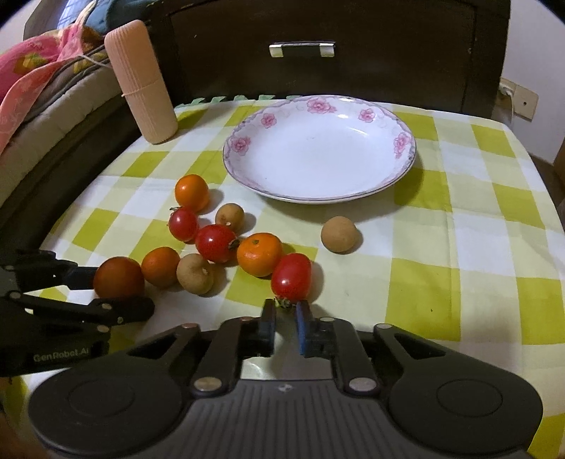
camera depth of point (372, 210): 8 inches
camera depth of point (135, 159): 12 inches
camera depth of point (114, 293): 6 inches
